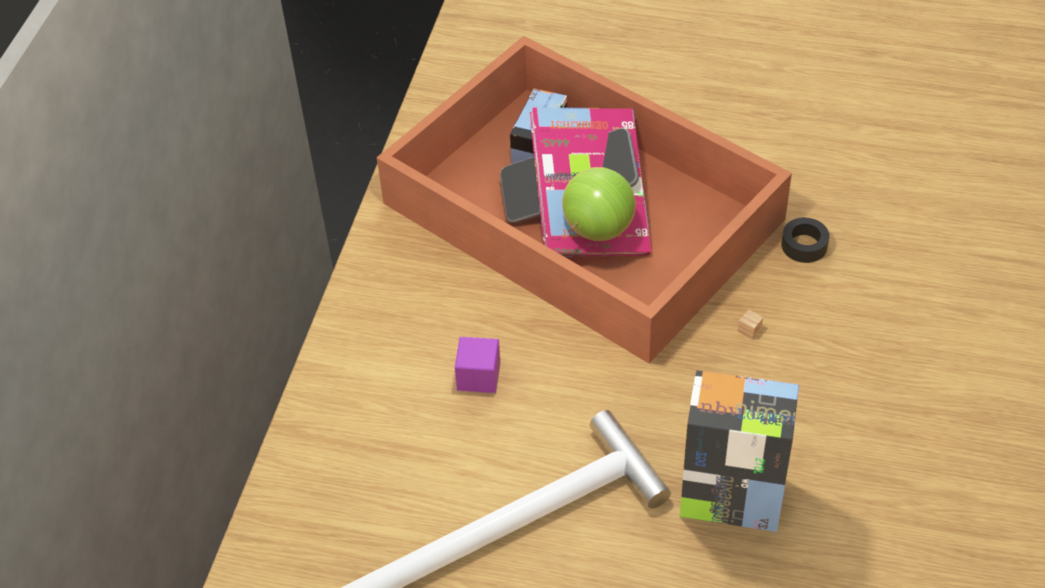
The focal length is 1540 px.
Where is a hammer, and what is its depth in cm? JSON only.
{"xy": [532, 507], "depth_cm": 148.3}
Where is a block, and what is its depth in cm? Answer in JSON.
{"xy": [478, 364], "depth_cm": 157.5}
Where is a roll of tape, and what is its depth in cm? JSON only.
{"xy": [802, 250], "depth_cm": 168.9}
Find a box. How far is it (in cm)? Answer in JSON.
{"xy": [737, 450], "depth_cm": 139.3}
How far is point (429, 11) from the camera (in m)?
3.454
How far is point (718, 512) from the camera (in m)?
1.477
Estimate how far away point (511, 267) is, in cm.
168.2
